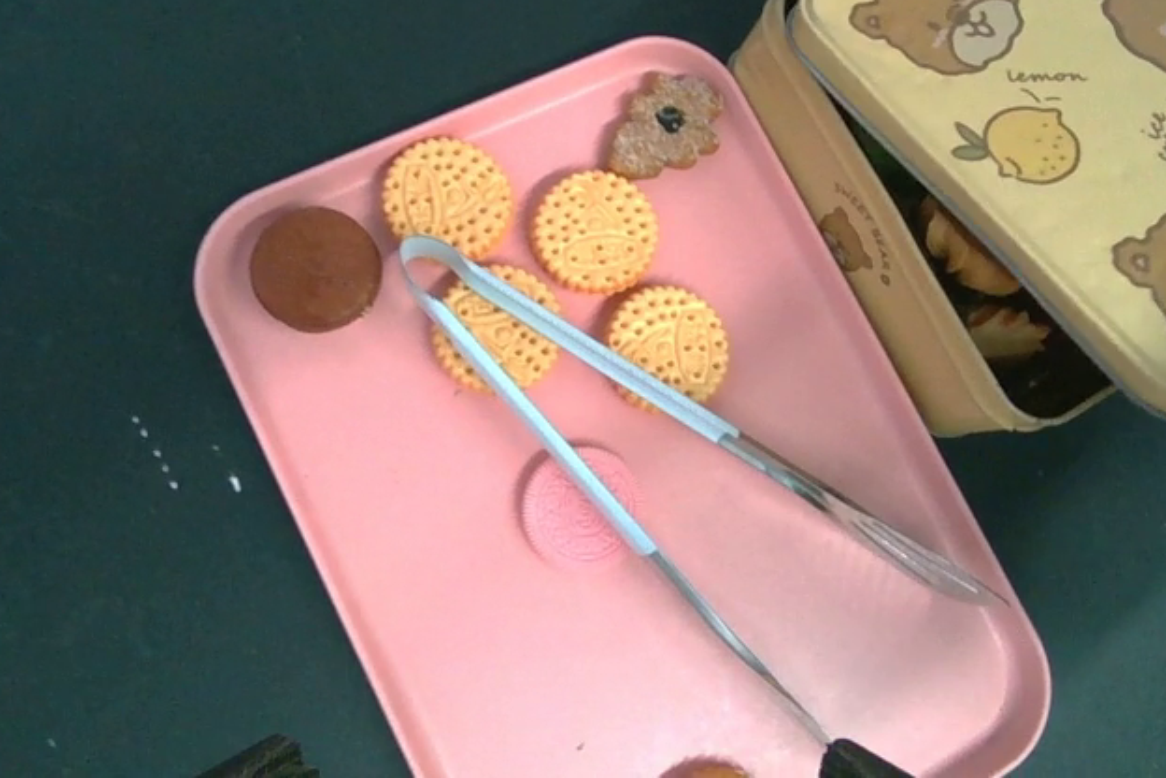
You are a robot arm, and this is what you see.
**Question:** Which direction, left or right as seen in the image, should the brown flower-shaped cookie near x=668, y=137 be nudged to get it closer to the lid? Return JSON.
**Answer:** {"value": "right"}

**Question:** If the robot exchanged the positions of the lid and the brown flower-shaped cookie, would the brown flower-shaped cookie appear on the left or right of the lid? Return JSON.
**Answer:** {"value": "right"}

